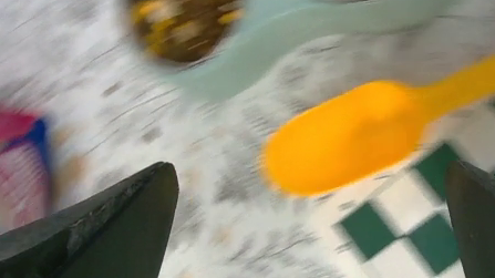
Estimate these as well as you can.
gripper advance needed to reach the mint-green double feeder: 18.9 cm
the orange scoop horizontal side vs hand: right
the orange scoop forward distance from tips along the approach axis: 13.2 cm
